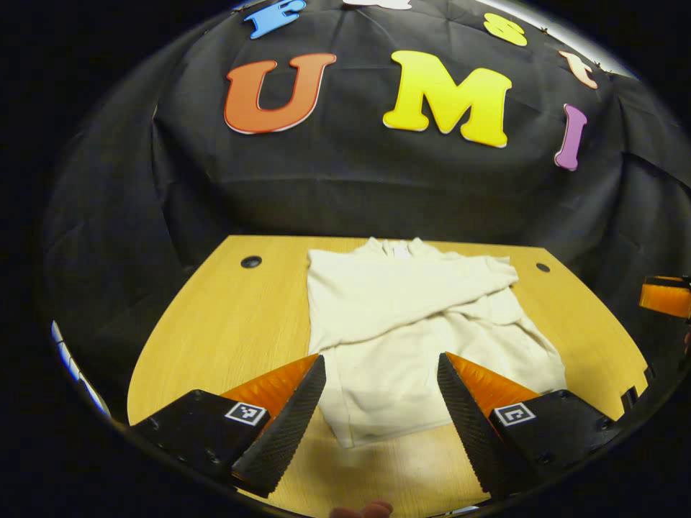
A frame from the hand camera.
Can you tell how far the spot at (320, 171) is from the camera (inches)?
Close to 21.1 inches.
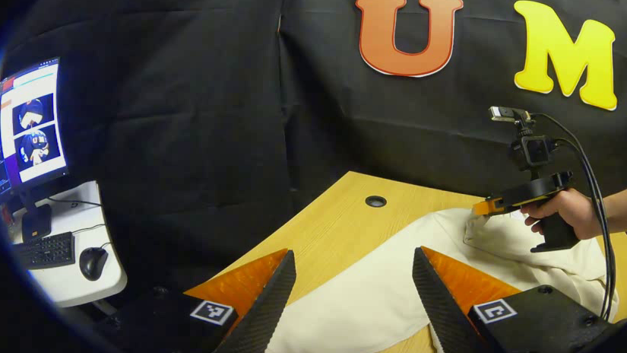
Can you tell how far the spot at (159, 213) is from the camera (inches)?
Close to 25.7 inches.
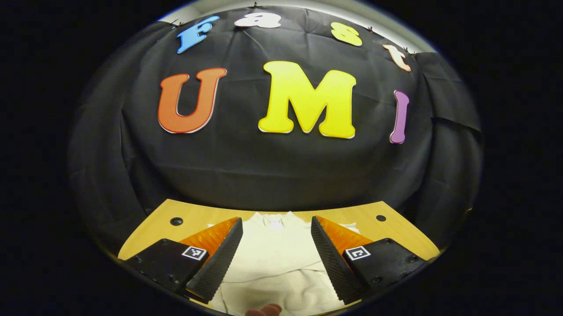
Can you tell how far the spot at (340, 224) is from the camera (inches)?
Close to 17.4 inches.
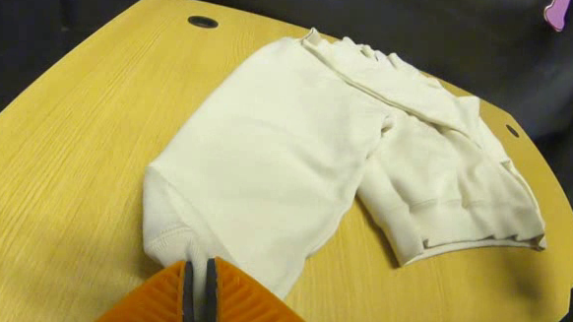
Can you tell how far the spot at (193, 214) is from the camera (inches)?
Close to 6.9 inches.
